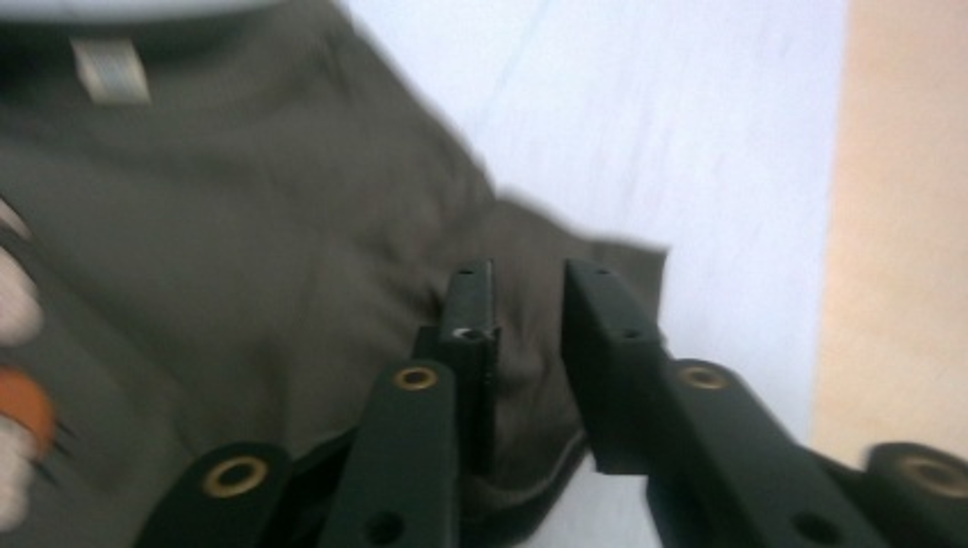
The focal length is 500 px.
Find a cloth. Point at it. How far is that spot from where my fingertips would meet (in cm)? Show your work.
Where the fingertips would meet: pixel (522, 302), depth ≈ 11.2 cm
Cloth: pixel (256, 213), depth ≈ 14.2 cm
Ahead = object depth - fingertip depth = 14.2 - 11.2 = 3.0 cm
Right of the fingertips ≈ -7.4 cm
Down from the fingertips ≈ -2.4 cm
Total distance = sqrt(ahead^2 + right^2 + down^2) = sqrt(3.0^2 + (-7.4)^2 + (-2.4)^2) = 8.3 cm
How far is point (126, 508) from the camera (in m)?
0.092
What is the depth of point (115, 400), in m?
0.102
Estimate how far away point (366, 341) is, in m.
0.118
